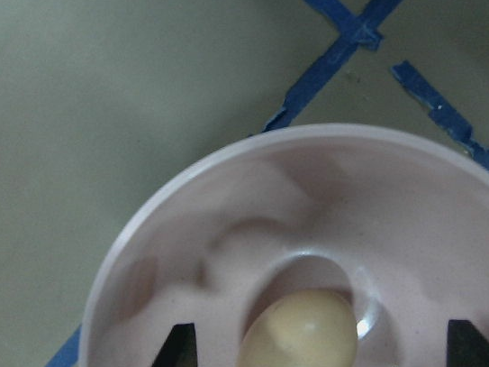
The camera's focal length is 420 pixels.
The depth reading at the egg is 159mm.
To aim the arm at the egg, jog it 8mm left and 5mm down.
